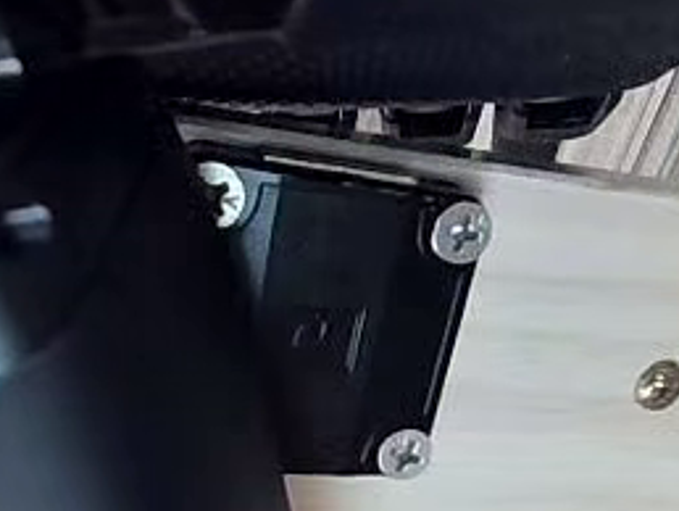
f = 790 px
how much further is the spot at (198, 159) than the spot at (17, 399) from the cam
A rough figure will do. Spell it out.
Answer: Three centimetres.
